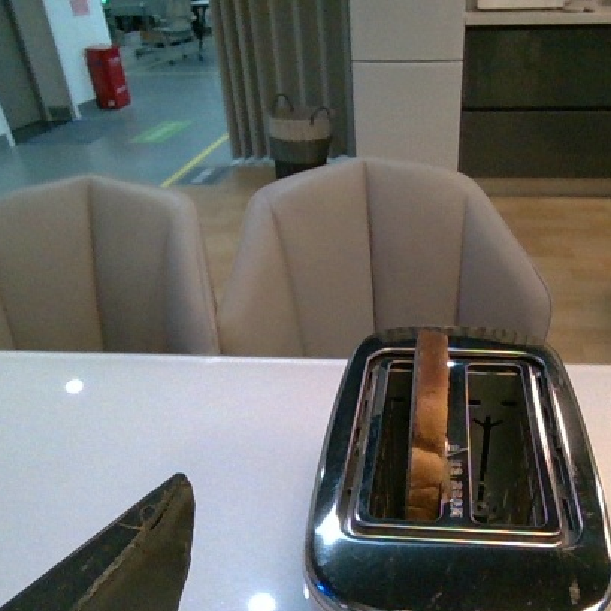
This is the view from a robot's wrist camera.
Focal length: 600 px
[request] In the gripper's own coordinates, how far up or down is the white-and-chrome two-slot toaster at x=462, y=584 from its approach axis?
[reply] 14.7 centimeters down
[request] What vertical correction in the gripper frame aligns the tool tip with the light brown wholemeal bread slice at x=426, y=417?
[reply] 11.1 centimeters down
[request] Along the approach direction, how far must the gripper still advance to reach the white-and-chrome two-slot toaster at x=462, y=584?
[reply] 10.4 centimeters
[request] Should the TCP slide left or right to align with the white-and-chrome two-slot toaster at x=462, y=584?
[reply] right
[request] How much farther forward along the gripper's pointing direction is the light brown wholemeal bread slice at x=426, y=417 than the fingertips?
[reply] 18.3 centimeters
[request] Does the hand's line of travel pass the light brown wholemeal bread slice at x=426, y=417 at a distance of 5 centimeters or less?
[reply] no
